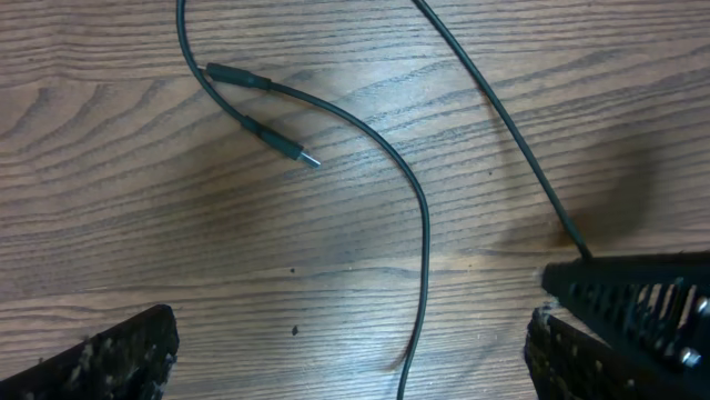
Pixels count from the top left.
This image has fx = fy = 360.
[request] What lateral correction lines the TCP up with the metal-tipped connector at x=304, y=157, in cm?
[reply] 3.0 centimetres to the left.
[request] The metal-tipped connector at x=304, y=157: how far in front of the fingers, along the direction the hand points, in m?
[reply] 0.135 metres.
